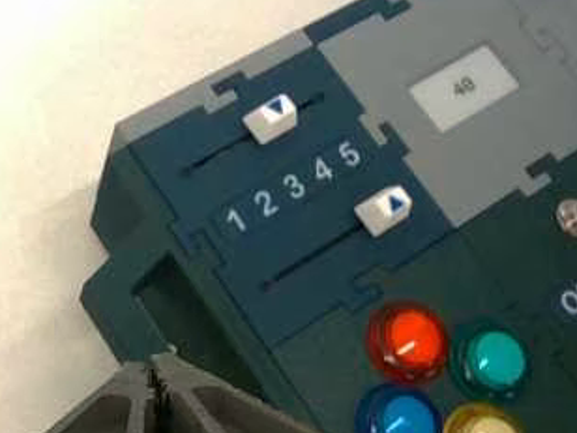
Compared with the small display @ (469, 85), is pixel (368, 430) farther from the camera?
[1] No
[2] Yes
[1]

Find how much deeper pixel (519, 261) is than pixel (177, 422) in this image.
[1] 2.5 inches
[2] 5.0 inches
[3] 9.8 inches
[3]

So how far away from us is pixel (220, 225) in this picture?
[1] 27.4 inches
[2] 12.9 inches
[2]

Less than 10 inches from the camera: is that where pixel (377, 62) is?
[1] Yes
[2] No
[2]

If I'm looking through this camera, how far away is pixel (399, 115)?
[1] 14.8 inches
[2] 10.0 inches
[1]

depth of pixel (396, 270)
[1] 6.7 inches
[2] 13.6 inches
[2]

